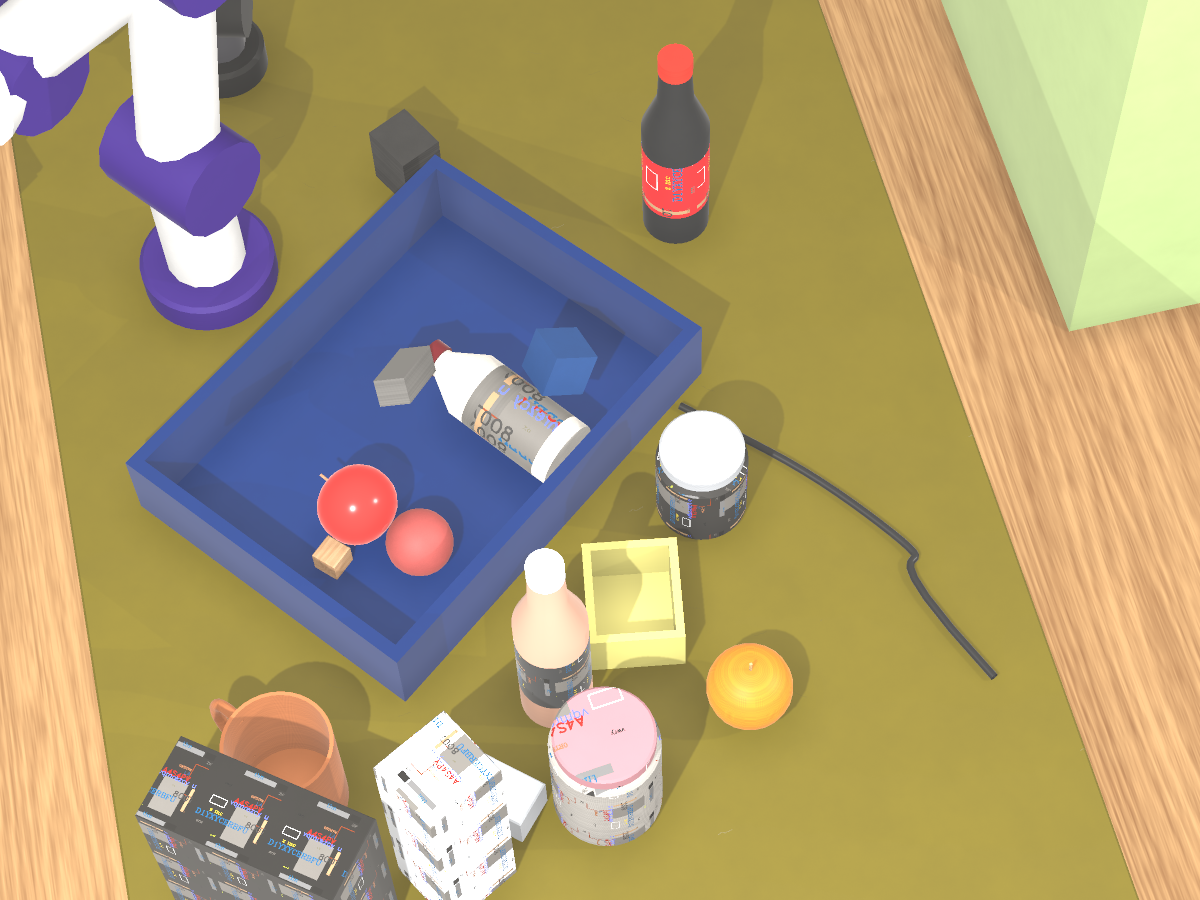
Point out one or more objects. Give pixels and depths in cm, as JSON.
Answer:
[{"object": "bottle", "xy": [506, 410], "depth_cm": 221.7}, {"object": "ball", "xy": [419, 542], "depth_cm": 217.8}]

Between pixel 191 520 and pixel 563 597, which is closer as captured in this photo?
pixel 563 597

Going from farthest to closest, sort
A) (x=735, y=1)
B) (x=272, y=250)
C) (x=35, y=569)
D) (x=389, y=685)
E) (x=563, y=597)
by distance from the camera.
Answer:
(x=35, y=569) > (x=735, y=1) > (x=272, y=250) > (x=389, y=685) > (x=563, y=597)

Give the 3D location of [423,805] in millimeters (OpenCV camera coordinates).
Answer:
(-127, 256, 1900)

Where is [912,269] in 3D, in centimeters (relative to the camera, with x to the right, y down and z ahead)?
(28.1, -16.2, 236.6)

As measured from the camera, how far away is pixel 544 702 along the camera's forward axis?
2110 mm

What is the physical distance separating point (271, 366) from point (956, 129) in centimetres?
131.6

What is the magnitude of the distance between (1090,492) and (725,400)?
899mm

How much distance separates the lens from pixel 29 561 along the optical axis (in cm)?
306.1

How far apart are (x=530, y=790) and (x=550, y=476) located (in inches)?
10.49

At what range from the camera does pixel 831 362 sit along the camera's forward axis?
7.611 ft

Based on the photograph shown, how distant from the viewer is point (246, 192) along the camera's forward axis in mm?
2247

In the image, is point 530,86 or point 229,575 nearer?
point 229,575

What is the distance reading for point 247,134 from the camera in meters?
2.461

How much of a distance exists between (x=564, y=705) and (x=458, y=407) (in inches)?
12.90

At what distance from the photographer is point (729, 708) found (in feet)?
6.907

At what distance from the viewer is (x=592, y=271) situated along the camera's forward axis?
2286 mm

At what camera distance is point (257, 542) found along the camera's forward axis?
2242mm
